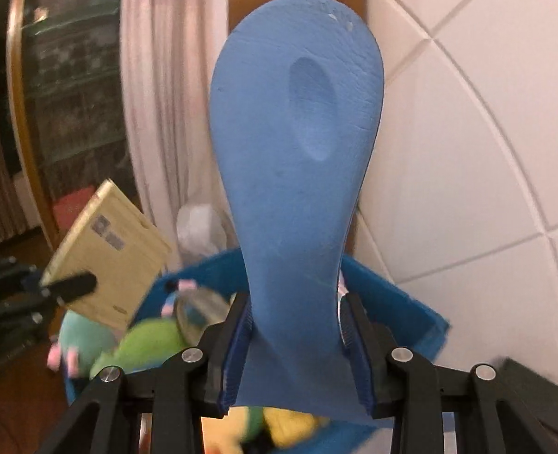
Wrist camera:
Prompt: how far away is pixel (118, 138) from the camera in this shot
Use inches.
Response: 54

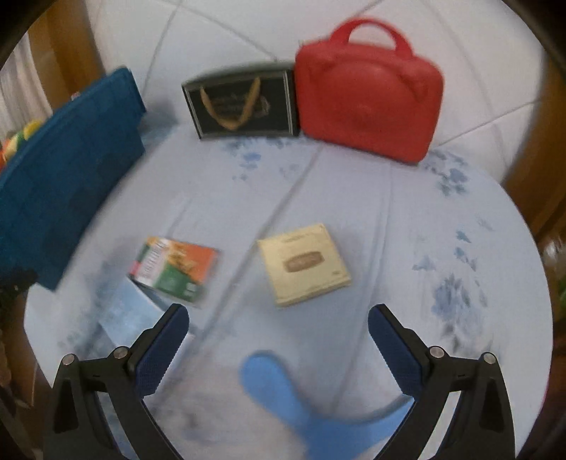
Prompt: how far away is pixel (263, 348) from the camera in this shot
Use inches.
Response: 9

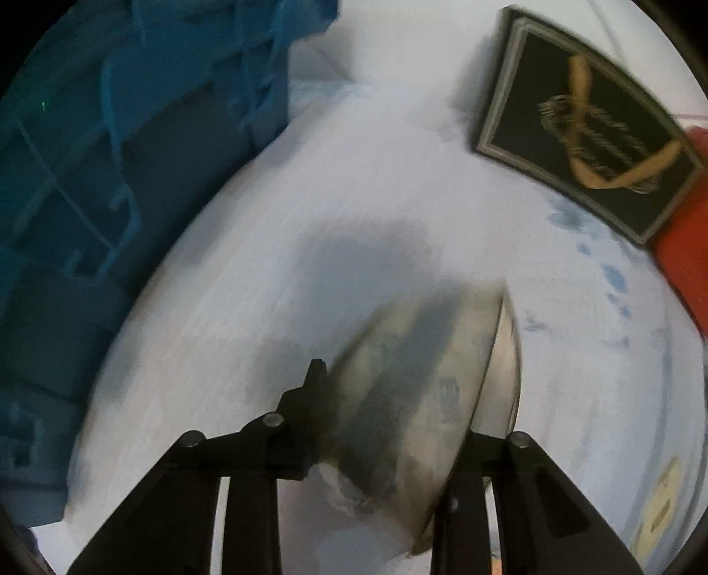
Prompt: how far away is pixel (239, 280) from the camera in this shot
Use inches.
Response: 6

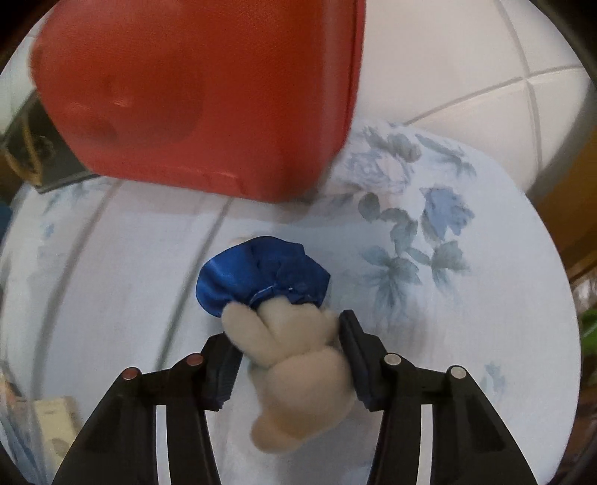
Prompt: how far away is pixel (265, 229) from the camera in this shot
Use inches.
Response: 6

